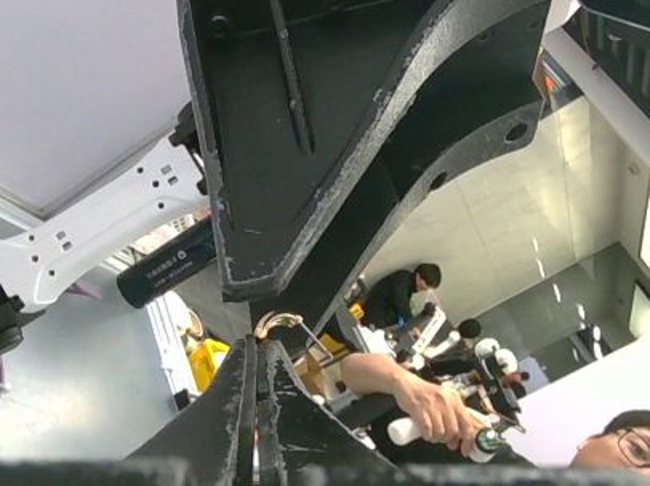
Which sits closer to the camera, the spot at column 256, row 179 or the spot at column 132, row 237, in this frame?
The spot at column 256, row 179 is in front.

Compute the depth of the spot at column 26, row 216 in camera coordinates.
Depth: 86.8 centimetres.

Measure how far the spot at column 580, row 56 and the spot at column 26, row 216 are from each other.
They're about 445.6 centimetres apart.

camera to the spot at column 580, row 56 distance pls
The depth is 455.2 centimetres.

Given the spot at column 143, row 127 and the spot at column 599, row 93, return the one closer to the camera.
Closer: the spot at column 143, row 127

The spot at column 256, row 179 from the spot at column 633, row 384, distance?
My estimate is 228.1 centimetres.

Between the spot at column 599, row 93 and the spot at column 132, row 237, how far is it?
I get 441.8 centimetres.

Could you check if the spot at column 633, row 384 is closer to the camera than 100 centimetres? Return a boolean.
false

